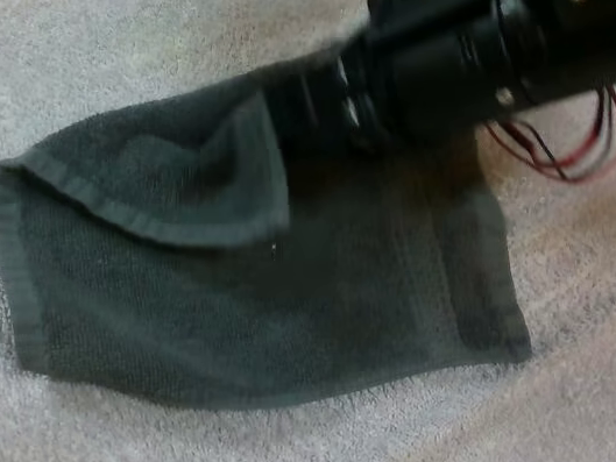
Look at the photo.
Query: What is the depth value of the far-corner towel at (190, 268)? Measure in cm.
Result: Around 36.6 cm.
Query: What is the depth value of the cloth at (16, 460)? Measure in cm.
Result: Around 31.1 cm.
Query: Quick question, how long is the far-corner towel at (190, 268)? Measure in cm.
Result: About 27.6 cm, I think.
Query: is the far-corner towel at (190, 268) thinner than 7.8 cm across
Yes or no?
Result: no
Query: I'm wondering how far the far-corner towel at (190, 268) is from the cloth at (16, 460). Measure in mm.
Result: Best guess: 123 mm.
